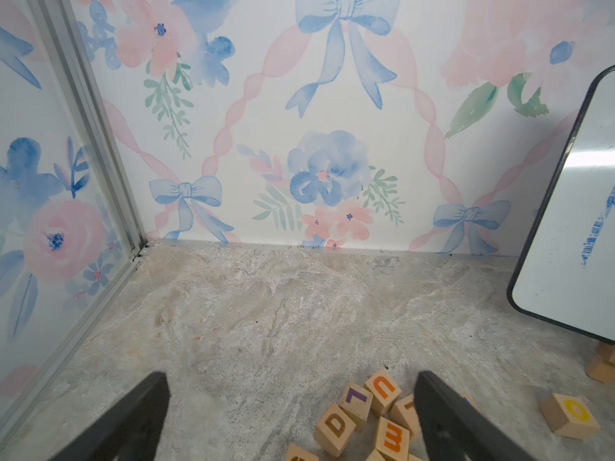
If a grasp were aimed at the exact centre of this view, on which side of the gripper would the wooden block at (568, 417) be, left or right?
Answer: Right.
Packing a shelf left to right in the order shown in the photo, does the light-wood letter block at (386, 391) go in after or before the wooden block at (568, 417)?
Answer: Before.
